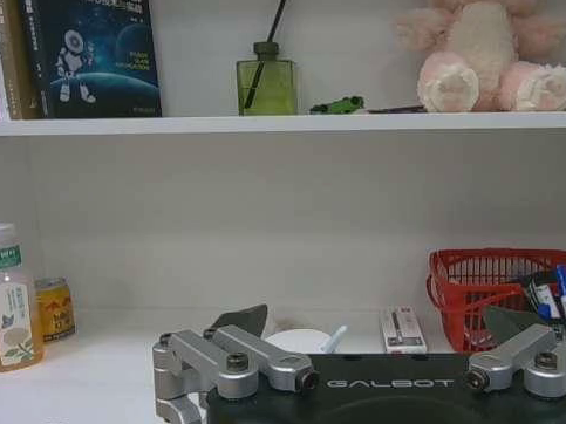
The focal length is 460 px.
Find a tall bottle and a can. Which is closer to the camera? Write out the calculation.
Tall bottle: at (5, 299), depth ≈ 61.9 cm
Can: at (53, 308), depth ≈ 71.2 cm
Compare the depths: 61.9 < 71.2
Answer: tall bottle
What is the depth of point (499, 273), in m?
0.794
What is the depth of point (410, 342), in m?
0.659
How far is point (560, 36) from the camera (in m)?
0.631
